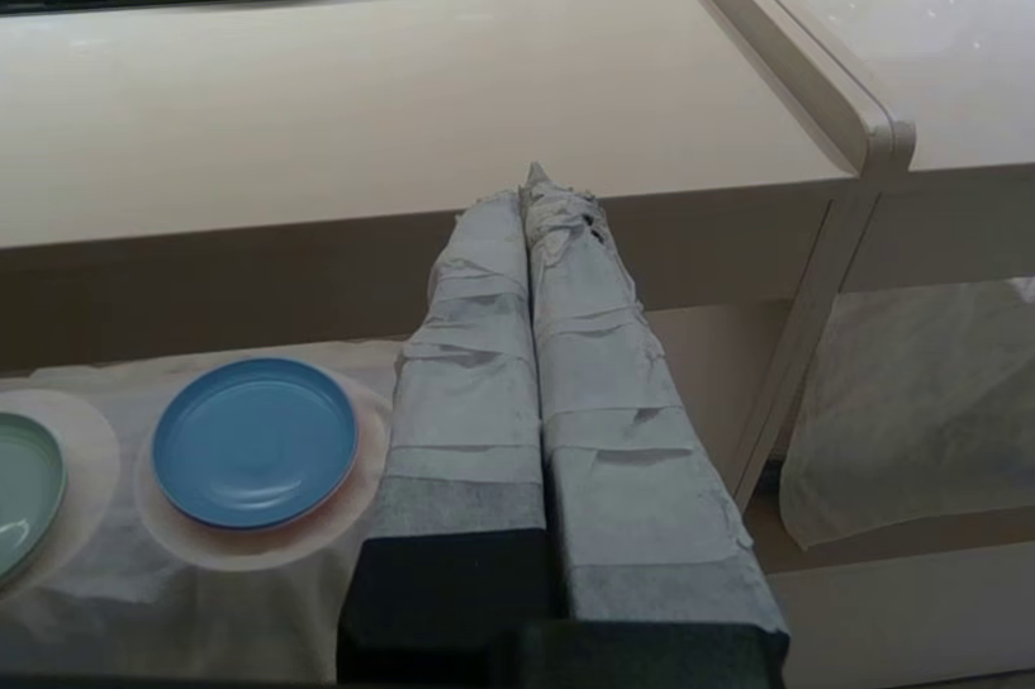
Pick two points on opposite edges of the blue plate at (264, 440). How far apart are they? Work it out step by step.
Actual size ≈ 18.6 cm
Endpoints: (158, 476), (352, 411)
Size in pixels = √((352 - 158)² + (476 - 411)²) = 205 px
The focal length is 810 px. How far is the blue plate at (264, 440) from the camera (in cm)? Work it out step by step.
Depth = focal length · actual size / size in pixels = 810 · 18.6 / 205 = 73.5 cm
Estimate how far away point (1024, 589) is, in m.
0.863
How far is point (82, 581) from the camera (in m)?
0.689
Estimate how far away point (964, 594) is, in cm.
84.9
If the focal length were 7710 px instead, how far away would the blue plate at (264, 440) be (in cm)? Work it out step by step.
Depth = focal length · actual size / size in pixels = 7710 · 18.6 / 205 = 699.5 cm
